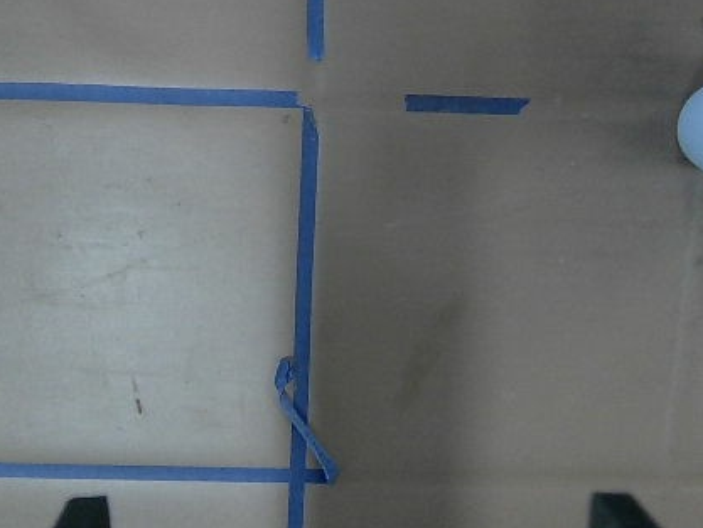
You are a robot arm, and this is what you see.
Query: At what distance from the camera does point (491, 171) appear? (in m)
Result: That's 0.475 m.
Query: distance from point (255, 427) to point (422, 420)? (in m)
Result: It's about 0.106 m.
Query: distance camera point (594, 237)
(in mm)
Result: Estimated at 489 mm.
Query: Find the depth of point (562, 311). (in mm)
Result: Looks like 498 mm.
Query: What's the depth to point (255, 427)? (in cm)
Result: The camera is 49.8 cm from point (255, 427).
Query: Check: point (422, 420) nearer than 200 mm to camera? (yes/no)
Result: no
